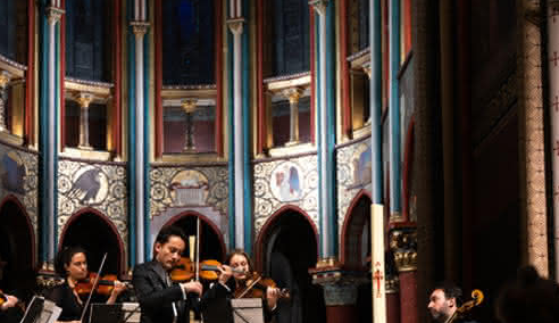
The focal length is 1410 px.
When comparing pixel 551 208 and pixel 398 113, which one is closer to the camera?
pixel 551 208

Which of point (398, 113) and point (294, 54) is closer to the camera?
point (398, 113)

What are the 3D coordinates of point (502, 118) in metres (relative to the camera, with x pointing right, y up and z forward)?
(2.19, 0.42, 13.89)

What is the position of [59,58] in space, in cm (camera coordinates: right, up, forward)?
(-421, 197, 2705)

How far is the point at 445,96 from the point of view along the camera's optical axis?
15.9 m

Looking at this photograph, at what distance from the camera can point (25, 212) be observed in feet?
85.4

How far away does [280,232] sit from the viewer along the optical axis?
27.8 metres

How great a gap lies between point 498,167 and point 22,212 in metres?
13.0

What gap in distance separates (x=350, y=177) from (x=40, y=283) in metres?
5.99

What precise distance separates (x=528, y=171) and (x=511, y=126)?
2.92 metres

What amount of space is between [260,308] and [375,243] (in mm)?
4209

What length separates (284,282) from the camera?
2810 centimetres

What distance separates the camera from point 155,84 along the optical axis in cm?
2793

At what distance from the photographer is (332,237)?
85.0 feet

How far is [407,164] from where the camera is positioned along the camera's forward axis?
66.5ft

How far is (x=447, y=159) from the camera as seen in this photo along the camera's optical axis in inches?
622

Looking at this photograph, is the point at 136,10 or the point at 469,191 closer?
the point at 469,191

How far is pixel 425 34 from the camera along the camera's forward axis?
54.4ft

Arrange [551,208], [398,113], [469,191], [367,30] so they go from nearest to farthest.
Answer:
[551,208] → [469,191] → [398,113] → [367,30]

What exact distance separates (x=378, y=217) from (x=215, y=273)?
14.6 ft

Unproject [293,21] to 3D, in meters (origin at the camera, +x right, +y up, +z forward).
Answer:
(0.28, 2.77, 27.91)

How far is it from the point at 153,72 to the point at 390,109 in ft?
26.8

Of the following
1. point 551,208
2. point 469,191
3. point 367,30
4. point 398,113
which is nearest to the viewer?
point 551,208
